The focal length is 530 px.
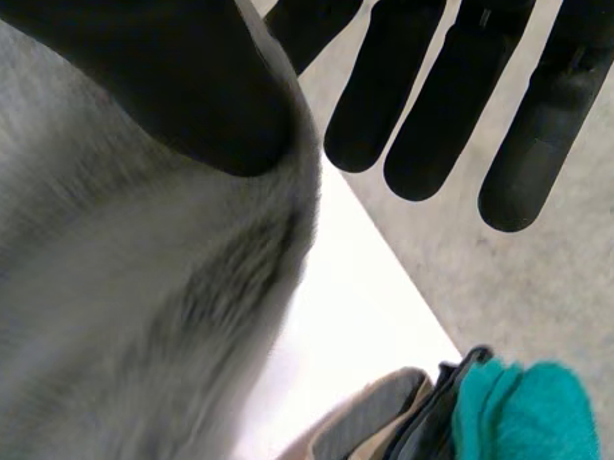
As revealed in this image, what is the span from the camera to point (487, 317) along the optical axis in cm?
64.1

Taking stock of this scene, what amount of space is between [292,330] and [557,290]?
0.328 metres

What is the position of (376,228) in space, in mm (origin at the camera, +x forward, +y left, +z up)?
(684, -91, 2)

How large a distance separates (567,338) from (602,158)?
0.212 metres

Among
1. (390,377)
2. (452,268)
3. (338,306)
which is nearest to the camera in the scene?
(390,377)

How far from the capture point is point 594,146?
1.770 ft

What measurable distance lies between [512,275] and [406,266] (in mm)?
133

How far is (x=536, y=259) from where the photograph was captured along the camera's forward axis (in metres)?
0.596

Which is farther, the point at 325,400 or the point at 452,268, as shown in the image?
the point at 452,268

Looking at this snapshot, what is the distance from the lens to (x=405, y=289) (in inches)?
25.86

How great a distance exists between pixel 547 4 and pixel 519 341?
1.269 ft

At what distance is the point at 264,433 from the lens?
0.380m

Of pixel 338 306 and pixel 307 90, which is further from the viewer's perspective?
pixel 307 90

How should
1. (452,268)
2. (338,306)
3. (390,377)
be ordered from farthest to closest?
(452,268) > (338,306) > (390,377)

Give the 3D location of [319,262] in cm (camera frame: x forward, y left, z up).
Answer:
(55.0, -1.4, -3.3)

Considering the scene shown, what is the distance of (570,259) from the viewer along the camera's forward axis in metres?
0.578

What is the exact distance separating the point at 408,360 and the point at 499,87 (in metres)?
0.319

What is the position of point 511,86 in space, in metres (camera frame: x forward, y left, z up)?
(0.569, -0.228, 0.160)

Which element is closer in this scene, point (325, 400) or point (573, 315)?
point (325, 400)

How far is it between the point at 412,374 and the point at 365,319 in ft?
0.474

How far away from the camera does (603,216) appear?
55.0cm

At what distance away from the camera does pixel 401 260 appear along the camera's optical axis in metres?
0.683

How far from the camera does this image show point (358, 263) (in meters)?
0.605
